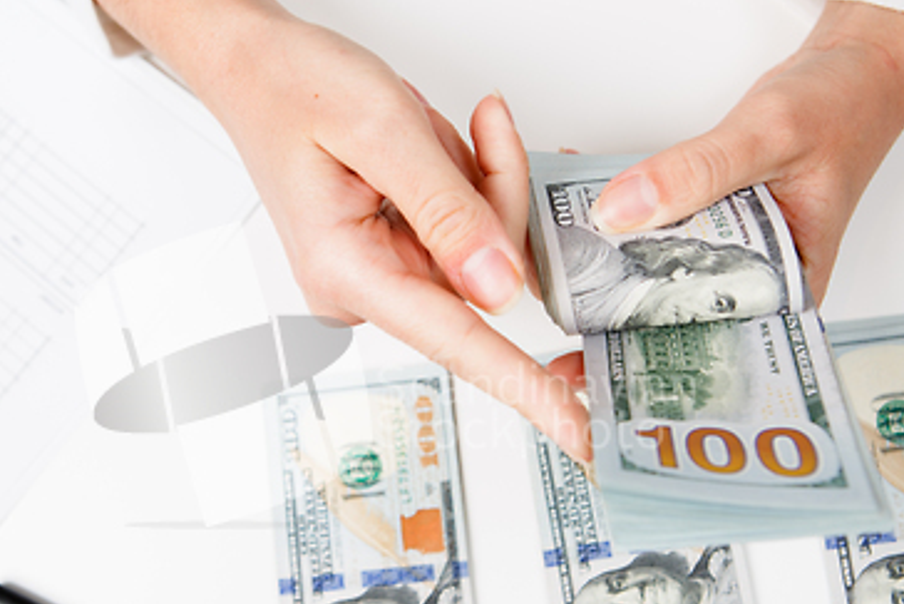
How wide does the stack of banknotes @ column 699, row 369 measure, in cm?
7.8cm wide.
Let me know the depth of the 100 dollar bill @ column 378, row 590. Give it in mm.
Around 309mm.
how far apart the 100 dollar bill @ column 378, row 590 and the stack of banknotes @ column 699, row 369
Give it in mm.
Just about 131mm.
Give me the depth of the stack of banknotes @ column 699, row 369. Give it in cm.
I'd estimate 27.4cm.
